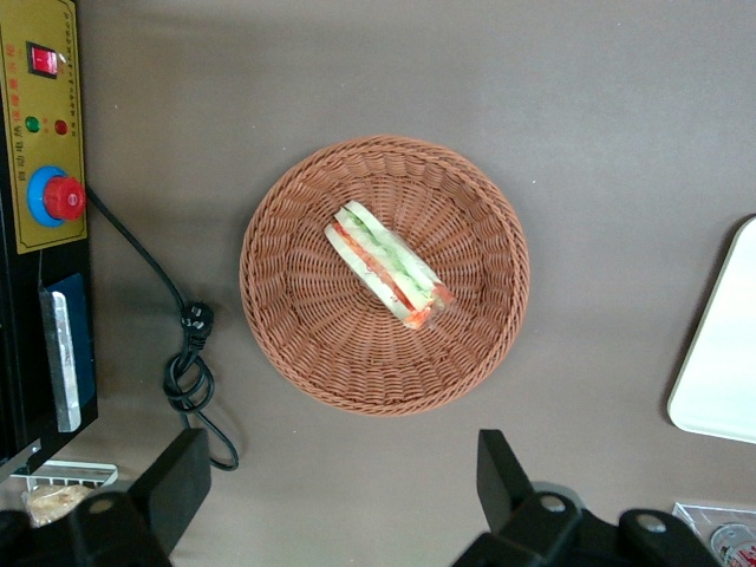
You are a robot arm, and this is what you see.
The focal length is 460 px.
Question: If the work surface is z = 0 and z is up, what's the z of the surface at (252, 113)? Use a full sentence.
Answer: Measured up from the work surface, the surface at (252, 113) is at 0.0 cm.

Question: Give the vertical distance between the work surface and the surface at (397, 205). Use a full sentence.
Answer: Relative to the work surface, the height of the surface at (397, 205) is 1.8 cm.

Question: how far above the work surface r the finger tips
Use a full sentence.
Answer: To bring its tips level with the work surface, the hand must descend 36.1 cm.

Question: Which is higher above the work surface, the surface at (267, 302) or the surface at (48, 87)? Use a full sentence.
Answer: Of the surface at (267, 302) and the surface at (48, 87), the surface at (48, 87) is higher.

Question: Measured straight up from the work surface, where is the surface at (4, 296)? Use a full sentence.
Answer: Relative to the work surface, the height of the surface at (4, 296) is 13.2 cm.

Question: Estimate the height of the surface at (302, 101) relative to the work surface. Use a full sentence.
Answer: Measured up from the work surface, the surface at (302, 101) is at 0.0 cm.

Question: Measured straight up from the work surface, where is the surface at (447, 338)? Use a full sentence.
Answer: The surface at (447, 338) is 1.7 cm above the work surface.

